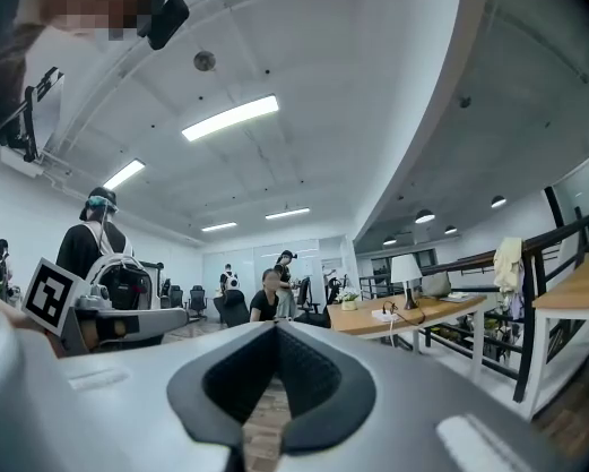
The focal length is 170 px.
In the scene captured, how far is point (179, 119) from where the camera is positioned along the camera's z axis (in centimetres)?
214.6

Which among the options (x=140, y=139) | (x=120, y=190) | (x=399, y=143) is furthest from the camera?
(x=120, y=190)

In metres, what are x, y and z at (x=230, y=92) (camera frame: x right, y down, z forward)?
(-0.892, -2.115, 1.965)

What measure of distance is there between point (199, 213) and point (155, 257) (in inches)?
82.62

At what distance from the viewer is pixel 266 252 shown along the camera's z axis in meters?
5.319

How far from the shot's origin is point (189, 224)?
5048 mm

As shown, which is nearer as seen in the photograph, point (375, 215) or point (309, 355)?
point (309, 355)

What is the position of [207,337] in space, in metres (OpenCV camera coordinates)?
(-0.044, 0.053, 0.074)

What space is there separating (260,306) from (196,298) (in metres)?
4.745

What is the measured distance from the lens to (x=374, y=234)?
6.504 metres

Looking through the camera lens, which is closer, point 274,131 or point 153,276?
point 153,276

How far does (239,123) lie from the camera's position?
259.0 cm

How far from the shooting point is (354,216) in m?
4.791

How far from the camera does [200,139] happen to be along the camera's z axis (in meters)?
2.691

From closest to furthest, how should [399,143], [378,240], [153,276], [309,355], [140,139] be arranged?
[309,355], [153,276], [399,143], [140,139], [378,240]

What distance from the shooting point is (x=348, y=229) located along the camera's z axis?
198.41 inches

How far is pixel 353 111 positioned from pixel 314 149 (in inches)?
44.83

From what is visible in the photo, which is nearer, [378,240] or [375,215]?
[375,215]

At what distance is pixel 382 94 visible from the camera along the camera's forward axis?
1.606 metres

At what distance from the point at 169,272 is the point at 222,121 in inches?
189.07

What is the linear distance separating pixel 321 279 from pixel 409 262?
12.869 ft

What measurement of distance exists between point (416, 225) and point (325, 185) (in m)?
4.245

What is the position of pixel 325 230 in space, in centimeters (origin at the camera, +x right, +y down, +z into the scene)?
(92.2, -17.0, 514.8)
